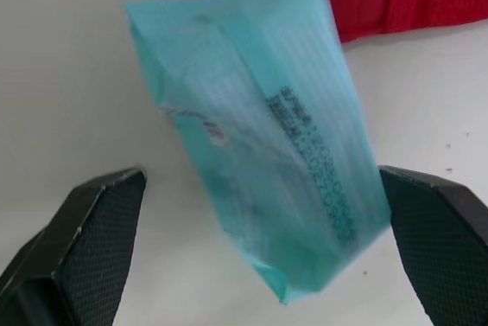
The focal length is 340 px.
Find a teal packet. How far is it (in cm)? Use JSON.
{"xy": [244, 64], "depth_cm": 7.8}
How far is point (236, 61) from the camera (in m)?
0.077
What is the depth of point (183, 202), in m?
0.110
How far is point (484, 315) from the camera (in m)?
0.061
